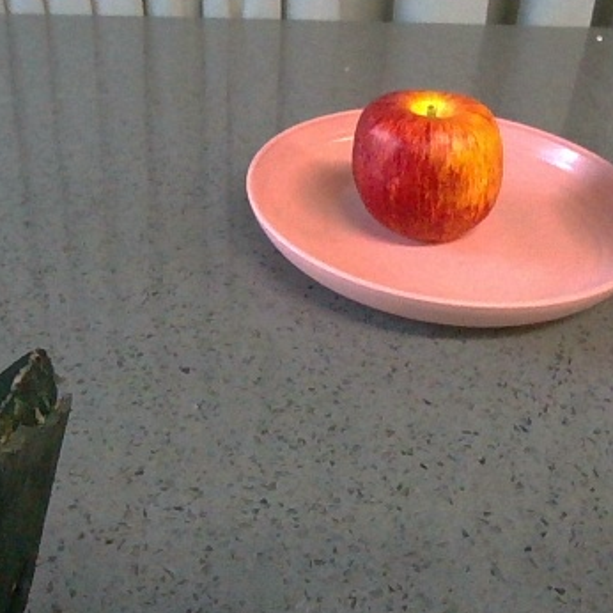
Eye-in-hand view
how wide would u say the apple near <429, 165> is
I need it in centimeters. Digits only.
6.8

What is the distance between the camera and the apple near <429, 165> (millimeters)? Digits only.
310

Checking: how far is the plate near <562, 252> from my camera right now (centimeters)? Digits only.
33.5

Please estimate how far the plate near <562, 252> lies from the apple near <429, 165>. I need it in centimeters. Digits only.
8.3

